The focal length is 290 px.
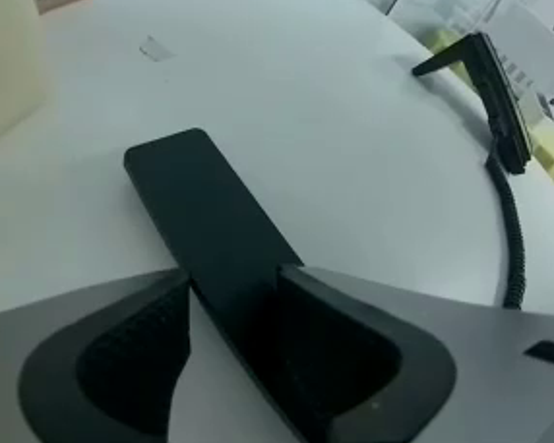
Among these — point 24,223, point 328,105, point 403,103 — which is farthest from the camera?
point 403,103

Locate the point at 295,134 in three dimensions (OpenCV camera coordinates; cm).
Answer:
(1.4, -6.2, 20.7)

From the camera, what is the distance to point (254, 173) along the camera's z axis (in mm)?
176

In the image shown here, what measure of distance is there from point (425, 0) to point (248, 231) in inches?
38.37

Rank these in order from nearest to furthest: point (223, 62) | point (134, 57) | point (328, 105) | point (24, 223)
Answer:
point (24, 223), point (134, 57), point (223, 62), point (328, 105)

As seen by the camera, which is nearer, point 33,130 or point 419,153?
point 33,130

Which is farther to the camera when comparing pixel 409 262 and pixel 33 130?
pixel 409 262

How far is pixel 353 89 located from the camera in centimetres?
27.5

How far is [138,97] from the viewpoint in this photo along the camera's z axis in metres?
0.162

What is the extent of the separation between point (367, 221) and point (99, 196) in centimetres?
16.0

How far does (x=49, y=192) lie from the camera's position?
118mm

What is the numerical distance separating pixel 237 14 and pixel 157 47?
0.416 ft

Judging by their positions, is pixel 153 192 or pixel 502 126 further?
pixel 502 126

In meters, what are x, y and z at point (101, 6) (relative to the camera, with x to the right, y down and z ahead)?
(-0.156, -0.183, 0.182)

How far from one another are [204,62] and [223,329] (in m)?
0.190

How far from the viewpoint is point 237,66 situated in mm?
216

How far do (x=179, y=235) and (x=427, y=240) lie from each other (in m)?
0.174

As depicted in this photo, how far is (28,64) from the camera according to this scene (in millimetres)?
102

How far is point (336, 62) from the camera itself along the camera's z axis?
0.955 ft

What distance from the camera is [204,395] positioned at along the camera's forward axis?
0.119 metres

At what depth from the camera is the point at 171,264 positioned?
5.29 inches

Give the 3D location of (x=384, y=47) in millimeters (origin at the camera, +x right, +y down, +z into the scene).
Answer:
(174, -252, 385)

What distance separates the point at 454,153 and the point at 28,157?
0.372 meters
